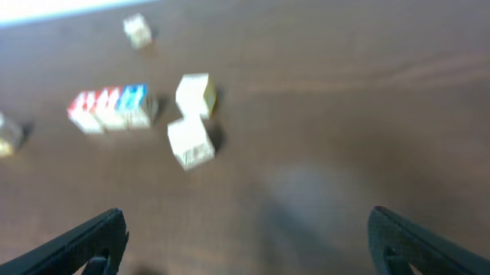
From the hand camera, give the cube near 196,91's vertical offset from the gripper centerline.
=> 8 millimetres up
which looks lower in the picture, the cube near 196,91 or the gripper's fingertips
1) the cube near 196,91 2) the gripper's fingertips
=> 2
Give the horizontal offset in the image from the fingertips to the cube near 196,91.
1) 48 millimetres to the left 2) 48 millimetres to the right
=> 1
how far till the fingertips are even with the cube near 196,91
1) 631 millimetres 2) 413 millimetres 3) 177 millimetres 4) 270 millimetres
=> 3
